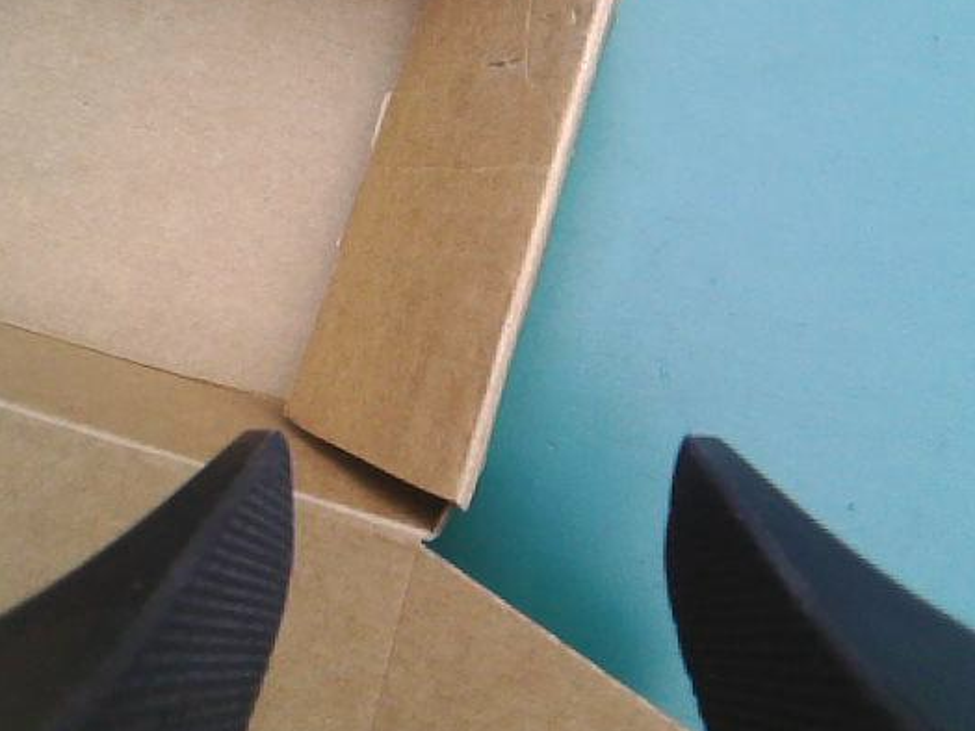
Sideways move to line up with the box at pixel x=231, y=119, please. Reply in plain English.
=> Something like 9 centimeters to the left.
